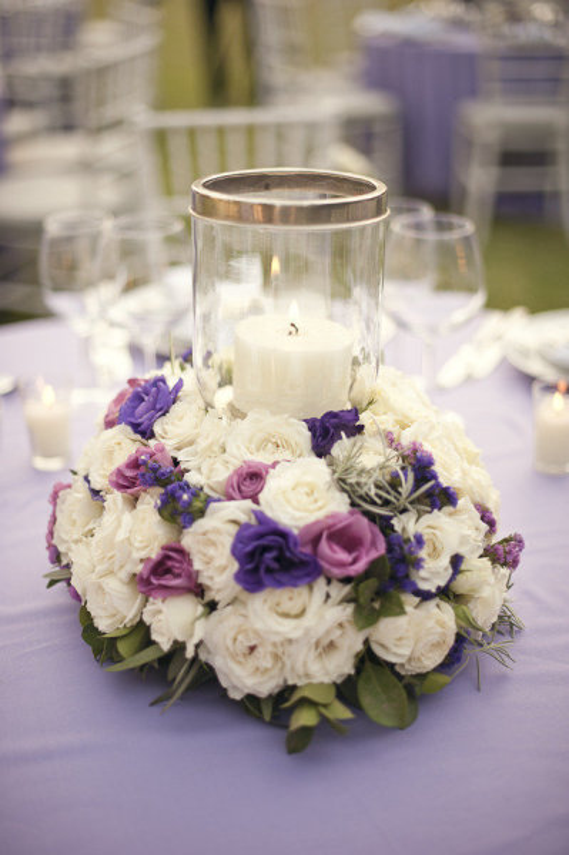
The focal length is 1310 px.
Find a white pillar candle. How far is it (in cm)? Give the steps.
Pixel: (291, 365)
Endpoints: (234, 362), (350, 368)
Apparent size = √((350 − 234)² + (368 − 362)²) = 116 px
Physical size ≈ 7.5 cm
Distance = focal length × physical size / apparent size = 1310 × 7.5 / 116 = 84.7 cm
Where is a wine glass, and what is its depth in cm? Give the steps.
Pixel: (76, 271)
Endpoints: (72, 210), (91, 379)
Apparent size = √((91 − 72)² + (379 − 210)²) = 170 px
Physical size ≈ 15.8 cm
Distance = focal length × physical size / apparent size = 1310 × 15.8 / 170 = 121.8 cm
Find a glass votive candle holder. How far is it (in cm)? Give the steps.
Pixel: (47, 422)
Endpoints: (40, 378), (54, 470)
Apparent size = √((54 − 40)² + (470 − 378)²) = 93 px
Physical size ≈ 7.6 cm
Distance = focal length × physical size / apparent size = 1310 × 7.6 / 93 = 107.1 cm
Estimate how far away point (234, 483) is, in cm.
80.2
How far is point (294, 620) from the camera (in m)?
0.77
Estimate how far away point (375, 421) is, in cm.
84.3
